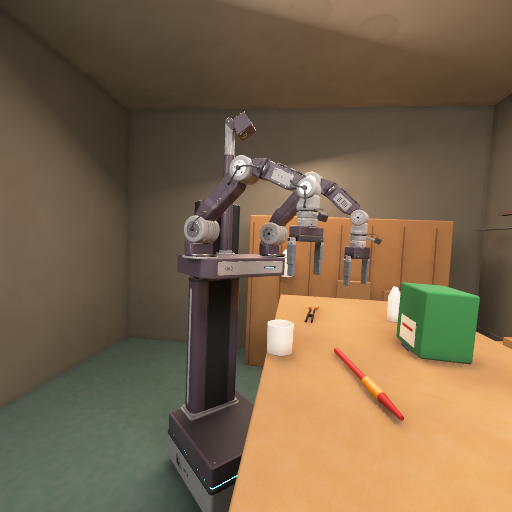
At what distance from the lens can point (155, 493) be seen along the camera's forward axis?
4.031 feet

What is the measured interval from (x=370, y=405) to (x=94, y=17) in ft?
7.720

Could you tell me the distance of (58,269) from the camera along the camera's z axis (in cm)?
215.3

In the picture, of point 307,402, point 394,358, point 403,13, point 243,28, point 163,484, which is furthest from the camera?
point 243,28

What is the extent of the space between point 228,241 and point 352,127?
203.5cm

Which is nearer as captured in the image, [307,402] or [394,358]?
[307,402]

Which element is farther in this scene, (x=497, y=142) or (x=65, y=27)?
(x=497, y=142)

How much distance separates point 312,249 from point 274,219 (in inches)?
44.84

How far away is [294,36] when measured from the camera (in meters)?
1.783

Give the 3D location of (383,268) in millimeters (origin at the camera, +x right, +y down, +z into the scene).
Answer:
(1025, 101, 2329)

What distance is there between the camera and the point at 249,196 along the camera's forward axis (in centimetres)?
283.9

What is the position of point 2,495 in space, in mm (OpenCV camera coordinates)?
(-1042, 984, 1190)

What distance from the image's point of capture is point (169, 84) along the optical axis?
240.7 cm

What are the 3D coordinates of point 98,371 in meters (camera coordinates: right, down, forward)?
(-1.247, 0.915, 2.293)

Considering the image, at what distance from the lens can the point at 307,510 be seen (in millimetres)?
396

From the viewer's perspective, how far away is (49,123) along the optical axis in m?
2.014

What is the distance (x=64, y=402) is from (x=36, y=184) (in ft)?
4.725

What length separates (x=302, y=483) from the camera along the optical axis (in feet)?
1.442

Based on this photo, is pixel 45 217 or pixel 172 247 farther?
pixel 172 247

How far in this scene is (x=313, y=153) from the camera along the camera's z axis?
8.992ft

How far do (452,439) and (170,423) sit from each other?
4.005 feet

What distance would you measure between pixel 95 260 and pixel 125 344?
2.982ft

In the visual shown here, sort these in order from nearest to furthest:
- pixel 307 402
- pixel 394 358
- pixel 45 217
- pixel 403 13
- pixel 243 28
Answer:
1. pixel 307 402
2. pixel 394 358
3. pixel 403 13
4. pixel 243 28
5. pixel 45 217
